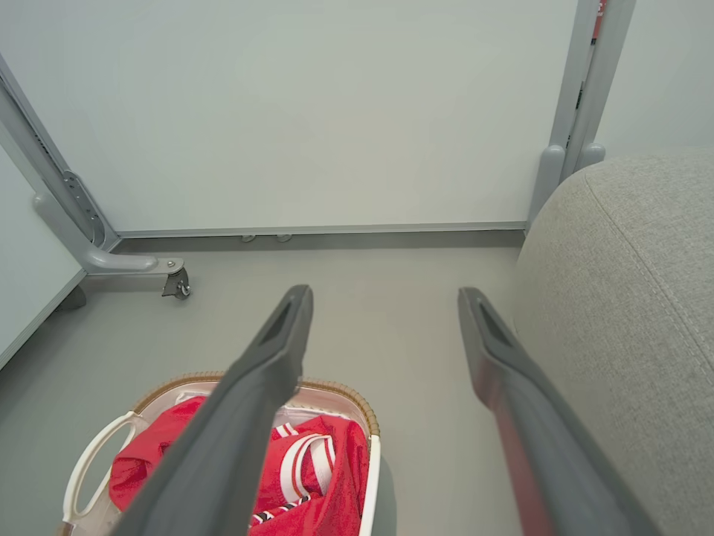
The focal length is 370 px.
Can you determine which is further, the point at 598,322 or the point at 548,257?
the point at 548,257

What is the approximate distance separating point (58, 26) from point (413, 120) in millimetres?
600

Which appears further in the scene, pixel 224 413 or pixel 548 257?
pixel 548 257

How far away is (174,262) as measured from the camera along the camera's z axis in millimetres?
764

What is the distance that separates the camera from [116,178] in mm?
770

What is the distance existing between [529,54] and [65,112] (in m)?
0.819

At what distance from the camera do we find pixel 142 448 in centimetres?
37.4

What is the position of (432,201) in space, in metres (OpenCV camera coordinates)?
(0.149, -0.131, 0.715)

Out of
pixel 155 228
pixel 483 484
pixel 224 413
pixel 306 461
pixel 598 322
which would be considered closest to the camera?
pixel 224 413

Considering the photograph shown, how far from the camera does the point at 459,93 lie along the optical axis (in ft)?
1.907

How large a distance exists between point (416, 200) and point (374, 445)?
0.486 m

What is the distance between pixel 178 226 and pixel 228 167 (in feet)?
0.703

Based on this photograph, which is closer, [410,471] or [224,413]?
[224,413]

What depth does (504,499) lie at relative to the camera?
0.439 m

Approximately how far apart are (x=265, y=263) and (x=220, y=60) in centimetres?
40.8

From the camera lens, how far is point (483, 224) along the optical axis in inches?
28.96

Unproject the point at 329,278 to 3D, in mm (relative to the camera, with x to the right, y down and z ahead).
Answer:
(-57, 22, 772)

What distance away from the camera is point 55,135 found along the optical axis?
2.353 feet

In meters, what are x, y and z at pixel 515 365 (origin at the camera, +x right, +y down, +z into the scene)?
(0.034, 0.021, 0.078)

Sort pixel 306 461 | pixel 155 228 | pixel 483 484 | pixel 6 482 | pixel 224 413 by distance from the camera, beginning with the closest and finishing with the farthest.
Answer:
pixel 224 413 < pixel 306 461 < pixel 483 484 < pixel 6 482 < pixel 155 228

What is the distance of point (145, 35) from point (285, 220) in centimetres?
38.8

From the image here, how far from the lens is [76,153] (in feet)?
2.430

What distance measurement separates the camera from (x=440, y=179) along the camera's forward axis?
0.683 meters
